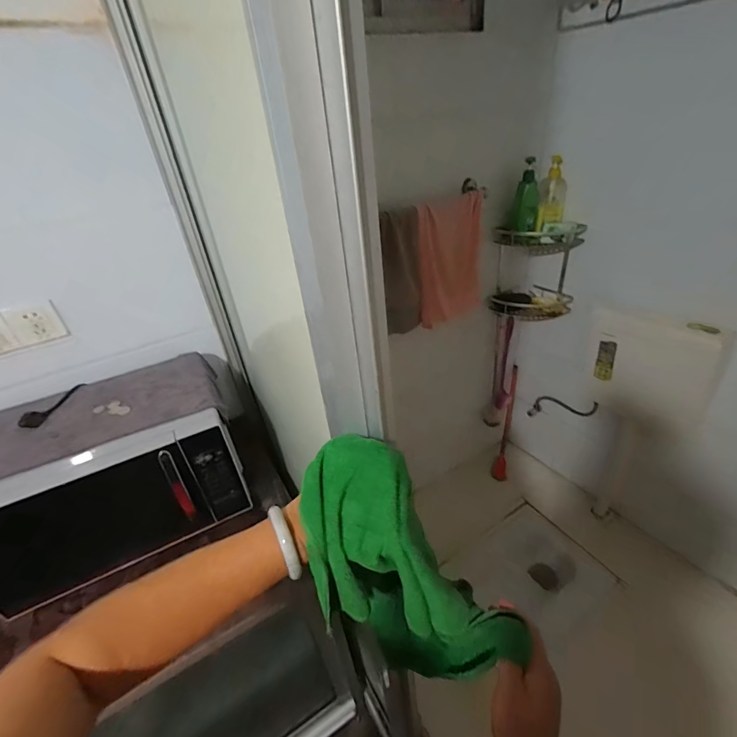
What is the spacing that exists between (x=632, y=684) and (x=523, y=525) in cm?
57.7

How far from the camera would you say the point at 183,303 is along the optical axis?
3.347 feet

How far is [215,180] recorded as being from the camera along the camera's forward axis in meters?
0.830

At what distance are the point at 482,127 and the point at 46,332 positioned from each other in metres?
1.338

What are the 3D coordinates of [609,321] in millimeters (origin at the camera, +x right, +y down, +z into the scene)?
(846, -164, 1364)

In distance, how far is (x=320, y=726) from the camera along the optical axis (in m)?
1.094

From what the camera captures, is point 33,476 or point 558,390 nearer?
point 33,476

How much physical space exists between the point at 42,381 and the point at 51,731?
831 mm

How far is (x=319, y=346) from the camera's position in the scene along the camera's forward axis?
0.375 metres

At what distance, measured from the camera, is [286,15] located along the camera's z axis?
0.768ft

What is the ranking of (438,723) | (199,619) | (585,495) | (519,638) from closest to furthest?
(199,619), (519,638), (438,723), (585,495)

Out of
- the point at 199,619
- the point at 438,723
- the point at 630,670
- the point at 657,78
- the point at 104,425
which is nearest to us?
the point at 199,619

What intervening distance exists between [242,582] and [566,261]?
146.4cm

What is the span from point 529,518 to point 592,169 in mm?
1358

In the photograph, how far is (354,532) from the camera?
0.373 m

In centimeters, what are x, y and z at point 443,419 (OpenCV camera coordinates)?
(34.6, 23.4, 178.8)

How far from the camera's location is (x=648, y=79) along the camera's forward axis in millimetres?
1060

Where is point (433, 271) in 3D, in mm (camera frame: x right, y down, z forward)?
(207, -310, 1240)

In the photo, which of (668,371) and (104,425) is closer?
(104,425)

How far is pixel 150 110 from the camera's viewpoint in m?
0.718

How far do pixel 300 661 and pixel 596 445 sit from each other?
1315mm

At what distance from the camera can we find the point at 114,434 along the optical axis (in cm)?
71.0

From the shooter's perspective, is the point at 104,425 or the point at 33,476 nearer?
the point at 33,476
